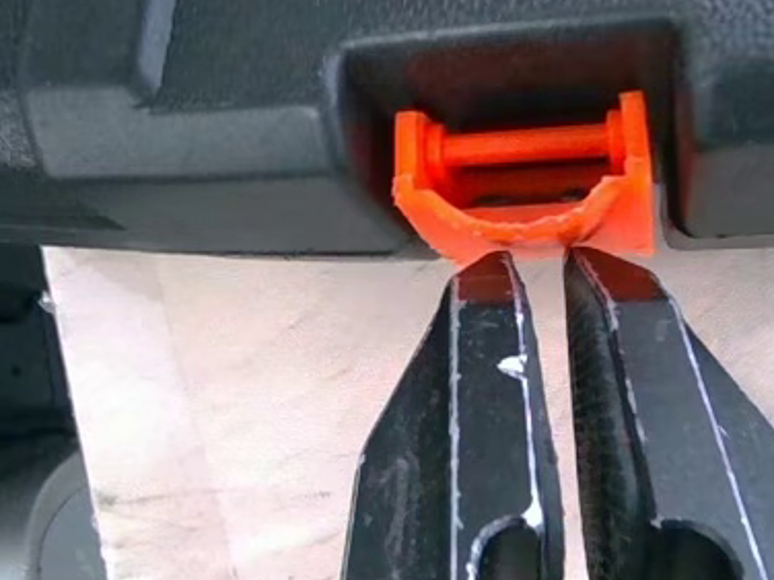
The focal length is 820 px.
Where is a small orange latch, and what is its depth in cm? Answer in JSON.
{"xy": [525, 192], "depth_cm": 9.7}
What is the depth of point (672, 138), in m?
0.092
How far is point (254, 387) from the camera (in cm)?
14.6
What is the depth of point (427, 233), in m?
0.097
